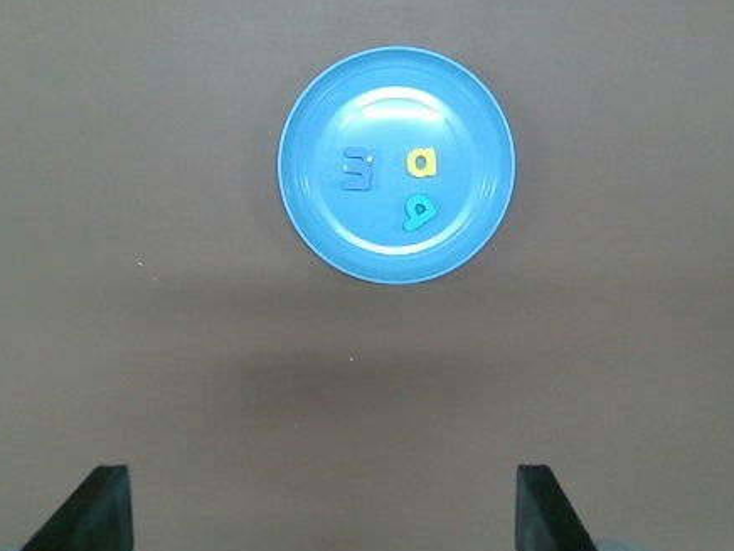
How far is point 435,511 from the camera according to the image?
2.070ft

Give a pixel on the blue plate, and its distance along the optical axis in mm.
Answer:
[462, 105], 545 mm

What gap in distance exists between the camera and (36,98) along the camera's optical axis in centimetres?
54.9

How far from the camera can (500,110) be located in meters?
0.530

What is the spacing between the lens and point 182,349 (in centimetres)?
59.6

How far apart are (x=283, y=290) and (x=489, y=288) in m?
0.184

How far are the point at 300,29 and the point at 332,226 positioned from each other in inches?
6.68

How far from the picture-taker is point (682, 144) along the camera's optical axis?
22.28 inches

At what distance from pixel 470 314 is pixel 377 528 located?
0.736 feet

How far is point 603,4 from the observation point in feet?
1.775

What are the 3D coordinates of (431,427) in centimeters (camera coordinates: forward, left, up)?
(61.4, -6.0, -14.0)

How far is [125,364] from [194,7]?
1.055ft

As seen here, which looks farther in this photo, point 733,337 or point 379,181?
point 733,337

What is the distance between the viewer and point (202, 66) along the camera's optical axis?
0.546m

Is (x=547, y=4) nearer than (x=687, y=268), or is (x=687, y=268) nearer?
(x=547, y=4)

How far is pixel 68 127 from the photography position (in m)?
0.554

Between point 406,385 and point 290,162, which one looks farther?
point 406,385

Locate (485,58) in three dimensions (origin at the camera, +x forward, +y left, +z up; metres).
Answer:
(0.548, -0.102, 0.186)
